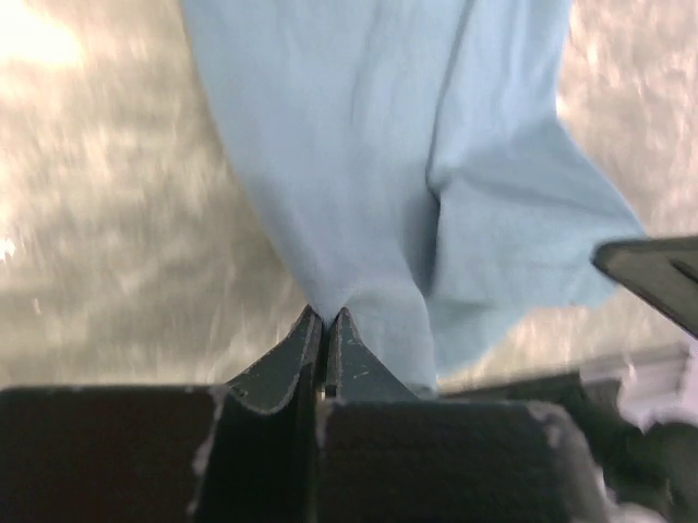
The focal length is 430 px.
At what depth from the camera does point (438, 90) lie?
0.286 metres

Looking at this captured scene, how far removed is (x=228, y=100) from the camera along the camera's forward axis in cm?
21.9

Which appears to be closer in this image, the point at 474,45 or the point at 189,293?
the point at 189,293

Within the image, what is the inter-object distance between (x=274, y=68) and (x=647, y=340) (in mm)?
558

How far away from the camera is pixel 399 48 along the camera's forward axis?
264 millimetres

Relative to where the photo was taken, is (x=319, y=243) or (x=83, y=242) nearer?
(x=83, y=242)

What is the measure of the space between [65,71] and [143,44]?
36mm

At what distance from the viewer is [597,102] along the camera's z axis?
371mm

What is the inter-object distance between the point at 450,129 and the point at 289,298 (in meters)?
0.159

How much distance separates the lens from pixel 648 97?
1.337 feet

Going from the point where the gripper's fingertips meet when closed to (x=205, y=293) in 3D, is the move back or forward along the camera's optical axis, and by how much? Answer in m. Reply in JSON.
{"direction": "forward", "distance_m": 0.093}

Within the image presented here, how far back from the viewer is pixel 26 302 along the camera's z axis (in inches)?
7.89

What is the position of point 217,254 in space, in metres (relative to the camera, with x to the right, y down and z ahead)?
(-0.073, -0.006, 0.240)

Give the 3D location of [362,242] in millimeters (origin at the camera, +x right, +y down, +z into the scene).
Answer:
(9, -14, 266)

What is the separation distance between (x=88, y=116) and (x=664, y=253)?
28.7 cm

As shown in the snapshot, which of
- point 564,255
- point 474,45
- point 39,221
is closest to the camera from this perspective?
point 39,221

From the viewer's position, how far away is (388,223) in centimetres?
28.3

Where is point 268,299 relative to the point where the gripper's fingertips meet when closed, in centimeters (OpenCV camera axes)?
(-4.2, 0.4, 11.3)

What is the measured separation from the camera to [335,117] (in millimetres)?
254

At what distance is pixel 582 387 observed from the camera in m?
0.461

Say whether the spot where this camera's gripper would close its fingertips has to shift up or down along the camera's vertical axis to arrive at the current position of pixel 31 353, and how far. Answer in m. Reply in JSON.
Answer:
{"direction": "down", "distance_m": 0.026}

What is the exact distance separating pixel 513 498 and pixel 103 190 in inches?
8.83

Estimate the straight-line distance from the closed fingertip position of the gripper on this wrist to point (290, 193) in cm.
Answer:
11.4

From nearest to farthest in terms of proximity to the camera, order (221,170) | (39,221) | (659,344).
(39,221) < (221,170) < (659,344)

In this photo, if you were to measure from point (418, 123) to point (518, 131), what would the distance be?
9.3cm

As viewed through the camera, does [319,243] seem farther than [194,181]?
Yes

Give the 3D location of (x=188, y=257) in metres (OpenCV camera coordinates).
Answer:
(-0.087, -0.004, 0.232)
